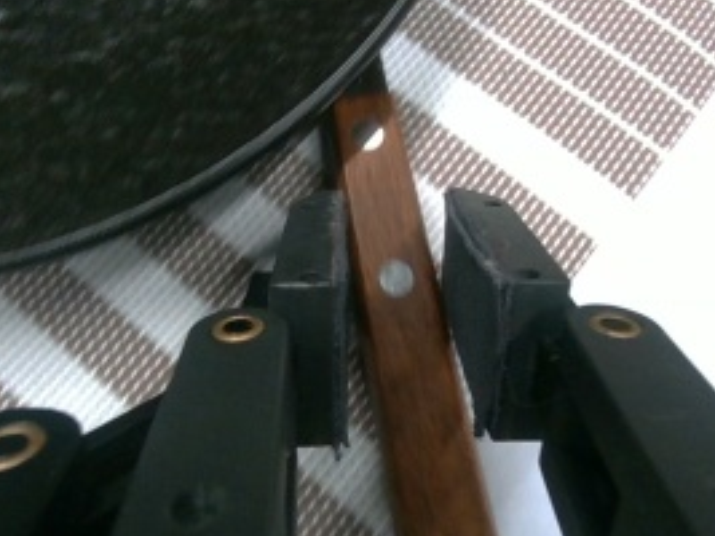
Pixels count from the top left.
**From this vantage point, how far off is the spot at pixel (461, 159)? In centimeters, please.**
11.7 centimetres.

**From this vantage point, how far off is the spot at pixel (60, 20)? In centimeters, please.**
11.0 centimetres.

**From this vantage point, how far off is the spot at pixel (341, 365)? In centimeters, please.**
8.2 centimetres.

